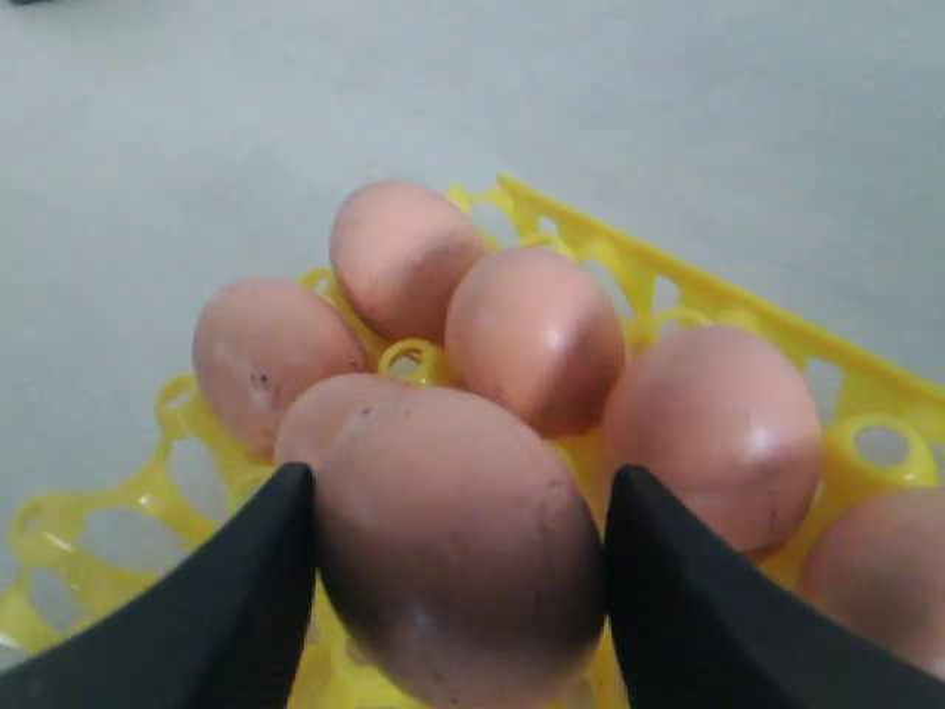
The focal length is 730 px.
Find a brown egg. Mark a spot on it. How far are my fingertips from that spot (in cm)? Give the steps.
Where the fingertips would meet: pixel (467, 517), depth ~ 12.0 cm
Brown egg: pixel (464, 564), depth ~ 9.6 cm
Ahead = object depth - fingertip depth = 9.6 - 12.0 = -2.4 cm
Right of the fingertips ~ 0.0 cm
Down from the fingertips ~ 0.0 cm
Total distance = sqrt(ahead**2 + right**2 + down**2) = sqrt((-2.4)**2 + 0.0**2 + 0.0**2) = 2.4 cm
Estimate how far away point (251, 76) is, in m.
0.430
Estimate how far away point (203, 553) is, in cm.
8.8
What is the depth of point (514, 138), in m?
0.322
